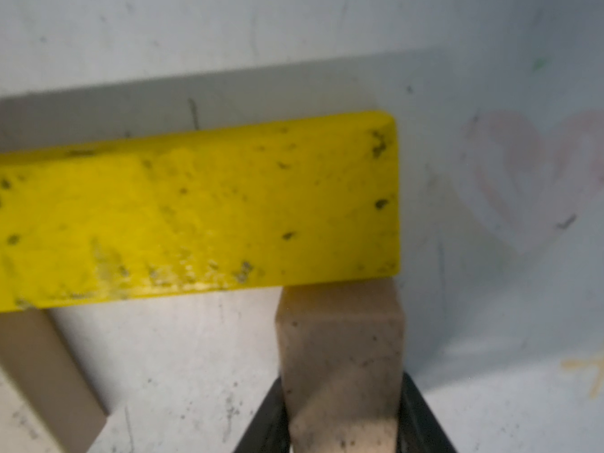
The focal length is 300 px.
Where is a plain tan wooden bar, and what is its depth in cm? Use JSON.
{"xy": [342, 331], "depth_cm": 6.7}
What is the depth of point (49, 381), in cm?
8.1
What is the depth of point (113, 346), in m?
0.088
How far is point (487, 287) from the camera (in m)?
0.081
